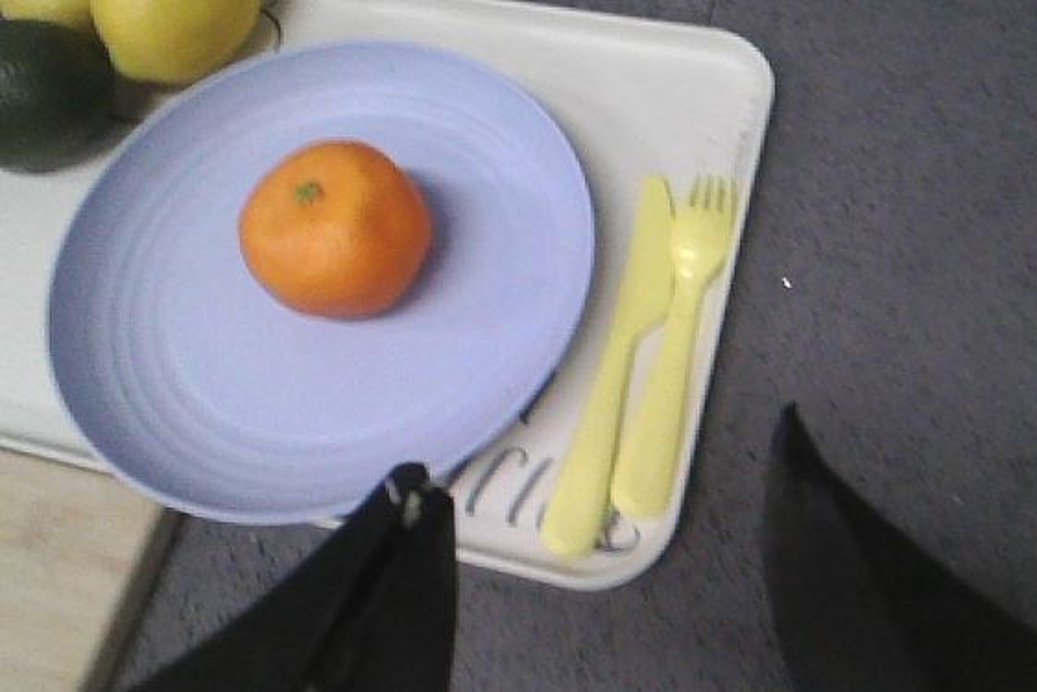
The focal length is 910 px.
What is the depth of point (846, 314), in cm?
37.2
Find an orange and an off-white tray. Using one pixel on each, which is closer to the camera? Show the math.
Orange: pixel (334, 226), depth ~ 33.2 cm
Off-white tray: pixel (650, 96), depth ~ 42.2 cm
Comparison: 33.2 < 42.2
Answer: orange
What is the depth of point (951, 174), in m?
0.40
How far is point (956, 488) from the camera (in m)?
0.34
